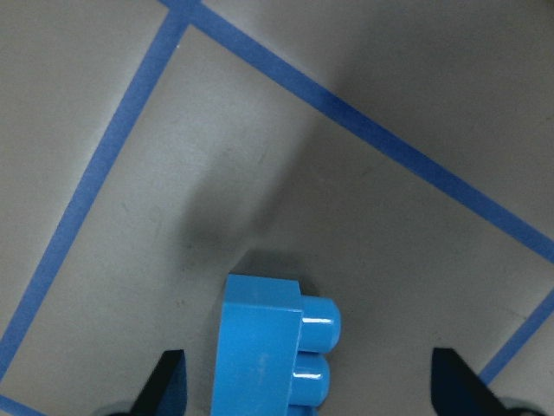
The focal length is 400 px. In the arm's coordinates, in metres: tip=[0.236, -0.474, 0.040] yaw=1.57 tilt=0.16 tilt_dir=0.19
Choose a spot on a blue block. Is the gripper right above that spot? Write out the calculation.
Blue block: pixel (275, 329)
Where the gripper would land: (305, 323)
Error right in the picture ≈ -0.014 m
Error up in the picture ≈ 0.002 m
Picture right, in the arm's axes = (cos(yaw), sin(yaw)) = (cos(1.57), sin(1.57)) = (0.001, 1.000)
Picture up, in the arm's axes = (-sin(yaw), cos(yaw)) = (-1.000, 0.001)
Move = error right × picture right + error up × picture up = -0.014 × (0.001, 1.000) + 0.002 × (-1.000, 0.001) = (-0.002, -0.014) m
Goal = tip + move = (0.236, -0.474) + (-0.002, -0.014) = (0.234, -0.488) m
Distance to move = √((-0.002)² + (-0.014)²) = 0.014 m
Lined up (within 0.02 m)? 0.014 < 0.02, so yes
